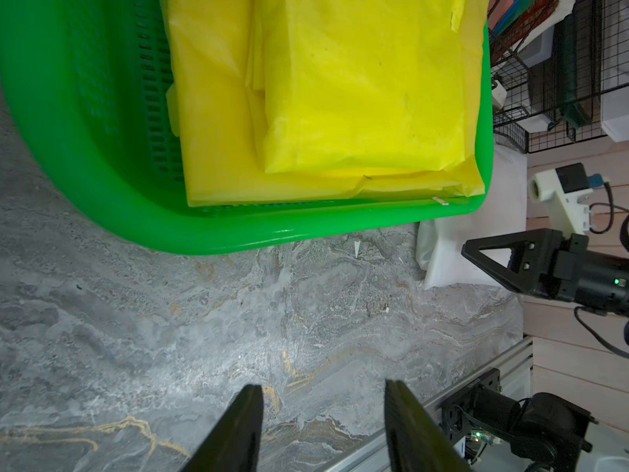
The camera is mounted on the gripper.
Tell me how far into the scene the spot at pixel (117, 284) sits, measured from the camera. 18.7cm.
So how far away from us is the spot at pixel (574, 397) in this picture? 56.6cm.
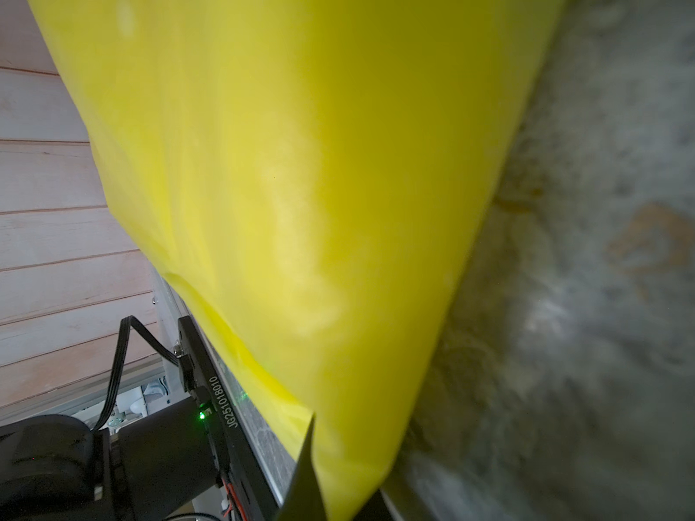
Tell me how far into the scene the spot at pixel (133, 494) sits, measured from the camera. 15.3cm.
So how far away from us is the spot at pixel (680, 440) in this picture? 3.6cm.
